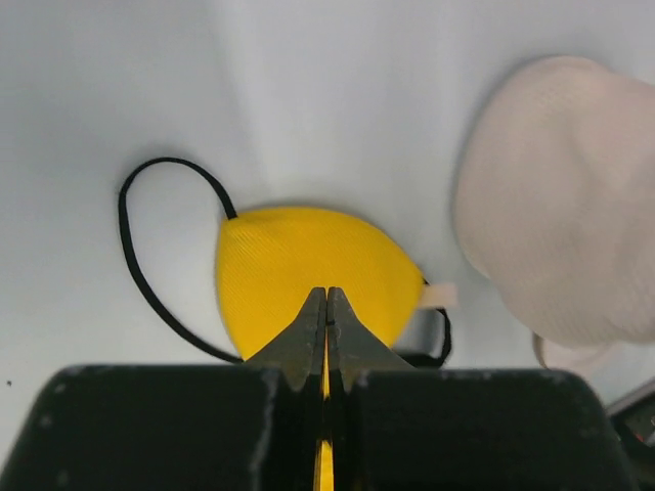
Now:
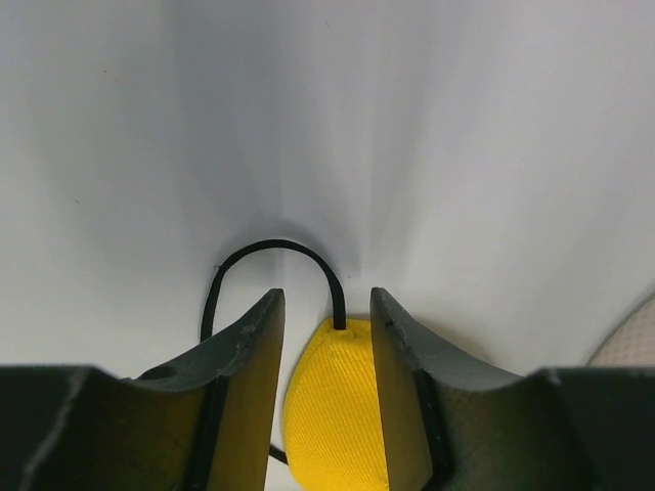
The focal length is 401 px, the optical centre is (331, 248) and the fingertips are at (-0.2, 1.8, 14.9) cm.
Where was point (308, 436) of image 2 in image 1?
[243, 308]
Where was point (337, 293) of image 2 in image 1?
[222, 193]
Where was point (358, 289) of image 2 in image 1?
[235, 187]
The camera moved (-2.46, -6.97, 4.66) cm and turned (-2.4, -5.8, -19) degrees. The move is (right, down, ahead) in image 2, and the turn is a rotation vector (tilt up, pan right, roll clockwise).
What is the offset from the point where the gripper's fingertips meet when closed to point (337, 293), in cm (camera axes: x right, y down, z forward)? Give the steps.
Same point in image 1: (222, 193)
Lens distortion: small
With the camera's turn undone = (222, 193) rotated by (2.4, 5.8, 19) degrees = (289, 152)
Disparity in y = 152 - 293 = -141 px
Pixels from centre = 152 - 248 = -96 px
Depth = (focal length × move down - pixels from centre × move ahead) / disparity = (401 × (-6.97) - (-96) × 4.66) / (-141) = (-2794.97 - (-447.36)) / (-141) = -2347.61 / (-141) = 16.6 cm
Right of the camera = (x - centre x) × depth / focal length = (337 - 331) × 16.6 / 401 = 0.2 cm
Down from the camera = (y - centre y) × depth / focal length = (293 - 248) × 16.6 / 401 = 1.9 cm
Offset = (right, down, depth) - fingertips = (0.2, 1.9, 16.6) - (-0.2, 1.8, 14.9) = (0.4, 0.1, 1.7) cm
Is that point where the fingertips would close? maybe
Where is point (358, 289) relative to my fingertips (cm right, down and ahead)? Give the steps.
Same point in image 1: (235, 187)
Lens distortion: small
With the camera's turn undone = (235, 187) rotated by (2.4, 5.8, 19) degrees = (303, 150)
Disparity in y = 150 - 289 = -139 px
Pixels from centre = 150 - 248 = -98 px
Depth = (focal length × move down - pixels from centre × move ahead) / disparity = (401 × (-6.97) - (-98) × 4.66) / (-139) = (-2794.97 - (-456.68)) / (-139) = -2338.29 / (-139) = 16.8 cm
Right of the camera = (x - centre x) × depth / focal length = (358 - 331) × 16.8 / 401 = 1.1 cm
Down from the camera = (y - centre y) × depth / focal length = (289 - 248) × 16.8 / 401 = 1.7 cm
Offset = (right, down, depth) - fingertips = (1.1, 1.7, 16.8) - (-0.2, 1.8, 14.9) = (1.3, -0.1, 1.9) cm
Is that point where the fingertips would close? maybe
